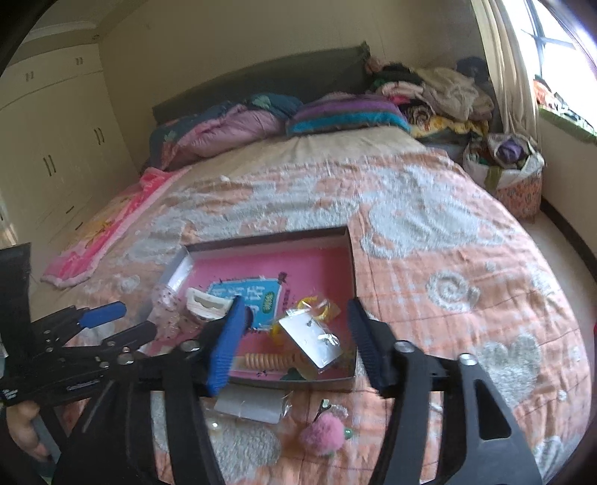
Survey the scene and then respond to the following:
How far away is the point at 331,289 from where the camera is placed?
287 millimetres

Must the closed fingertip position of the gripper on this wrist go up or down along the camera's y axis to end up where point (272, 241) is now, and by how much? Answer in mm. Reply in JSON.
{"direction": "up", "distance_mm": 41}

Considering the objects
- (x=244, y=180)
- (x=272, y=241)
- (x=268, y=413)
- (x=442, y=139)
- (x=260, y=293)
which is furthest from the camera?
(x=442, y=139)

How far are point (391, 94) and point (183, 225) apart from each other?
56.33 inches

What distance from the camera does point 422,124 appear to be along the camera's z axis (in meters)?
1.16

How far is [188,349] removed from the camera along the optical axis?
0.237 ft

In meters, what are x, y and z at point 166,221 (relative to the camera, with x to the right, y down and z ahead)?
(-0.383, -0.068, 0.598)

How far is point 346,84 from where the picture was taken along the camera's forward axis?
4.977 feet

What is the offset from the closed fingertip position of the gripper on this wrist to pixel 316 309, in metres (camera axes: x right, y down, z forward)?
(0.021, 0.036, 0.123)

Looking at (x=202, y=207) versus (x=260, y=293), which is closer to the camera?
(x=260, y=293)

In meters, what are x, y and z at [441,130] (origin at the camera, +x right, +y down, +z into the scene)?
(0.947, -0.751, 1.140)

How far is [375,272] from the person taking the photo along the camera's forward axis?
29.3cm

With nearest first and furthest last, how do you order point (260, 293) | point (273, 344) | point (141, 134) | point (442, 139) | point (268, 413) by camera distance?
1. point (268, 413)
2. point (273, 344)
3. point (260, 293)
4. point (442, 139)
5. point (141, 134)

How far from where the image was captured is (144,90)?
1691 millimetres

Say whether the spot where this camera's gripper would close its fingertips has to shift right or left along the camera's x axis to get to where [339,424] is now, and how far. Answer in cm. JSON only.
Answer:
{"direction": "right", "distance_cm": 3.5}

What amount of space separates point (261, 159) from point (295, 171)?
0.32 meters

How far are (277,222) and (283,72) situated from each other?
1777mm

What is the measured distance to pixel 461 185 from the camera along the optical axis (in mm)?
424

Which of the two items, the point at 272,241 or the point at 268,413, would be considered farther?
the point at 272,241

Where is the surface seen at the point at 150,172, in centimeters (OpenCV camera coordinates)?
(-87.6, -43.5, 112.6)

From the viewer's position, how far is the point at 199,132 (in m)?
1.12

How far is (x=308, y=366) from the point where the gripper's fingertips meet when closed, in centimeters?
10.4

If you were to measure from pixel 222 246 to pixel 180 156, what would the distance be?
1.13 metres

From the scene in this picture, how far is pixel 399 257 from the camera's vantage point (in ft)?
1.00

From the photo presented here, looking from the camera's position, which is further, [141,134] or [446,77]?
[141,134]

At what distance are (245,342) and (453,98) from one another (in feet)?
5.51

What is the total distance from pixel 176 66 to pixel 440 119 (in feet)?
8.06
